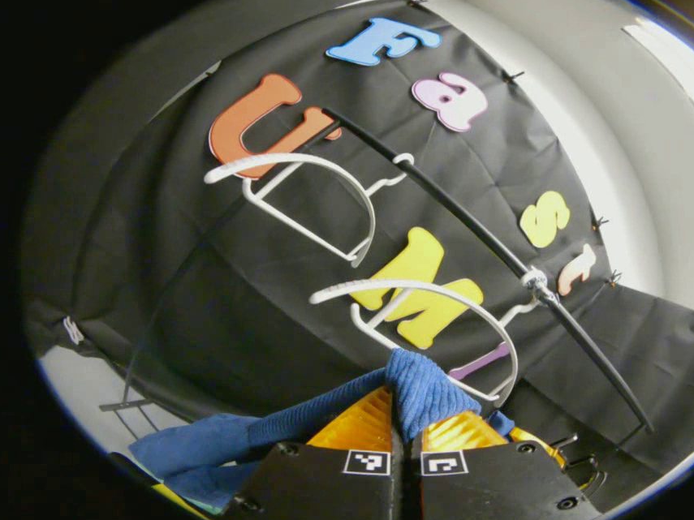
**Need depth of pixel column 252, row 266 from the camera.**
63.3cm, roughly.

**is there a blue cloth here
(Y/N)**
Y.

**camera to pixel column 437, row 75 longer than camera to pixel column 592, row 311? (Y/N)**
N.

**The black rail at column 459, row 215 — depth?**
Roughly 28.8cm.

